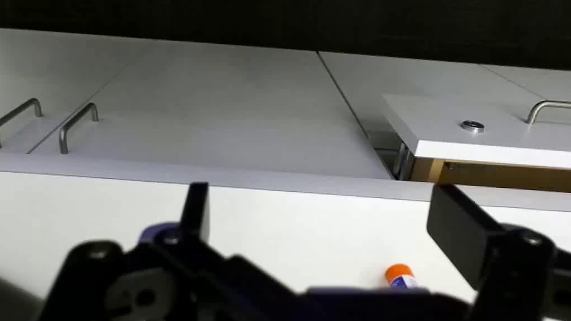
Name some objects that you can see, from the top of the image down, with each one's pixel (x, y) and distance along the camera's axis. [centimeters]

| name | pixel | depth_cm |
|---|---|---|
| white cabinet | [363, 79] | 80.9 |
| white cabinet | [181, 103] | 63.7 |
| orange glue stick | [398, 276] | 41.4 |

